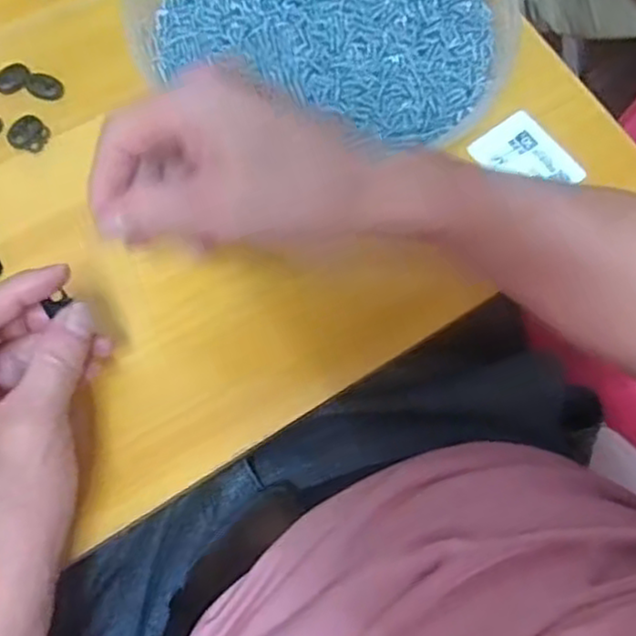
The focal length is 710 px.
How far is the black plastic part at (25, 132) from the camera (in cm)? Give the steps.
Opposite edges: (6, 135), (50, 135)
Physical size ≈ 2.6 cm
Size in pixels = 50 − 6 = 44 px
Distance from the camera = focal length × physical size ÷ size in pixels = 710 × 2.6 ÷ 44 = 42.0 cm
